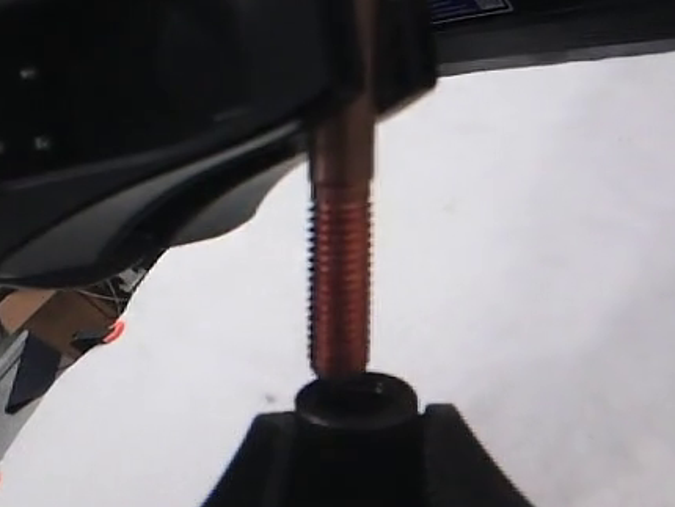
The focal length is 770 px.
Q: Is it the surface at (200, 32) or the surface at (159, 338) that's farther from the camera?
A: The surface at (159, 338).
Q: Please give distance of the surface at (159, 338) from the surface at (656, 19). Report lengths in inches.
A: 17.9 inches.
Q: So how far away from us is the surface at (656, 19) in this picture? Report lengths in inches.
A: 20.8 inches.
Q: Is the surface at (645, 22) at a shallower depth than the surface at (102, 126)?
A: No.
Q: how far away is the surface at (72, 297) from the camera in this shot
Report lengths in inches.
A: 86.8 inches.
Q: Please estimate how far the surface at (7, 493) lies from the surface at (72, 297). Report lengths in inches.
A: 64.9 inches.
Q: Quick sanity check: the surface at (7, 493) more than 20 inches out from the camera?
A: Yes.
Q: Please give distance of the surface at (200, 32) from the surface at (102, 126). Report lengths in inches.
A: 1.1 inches.
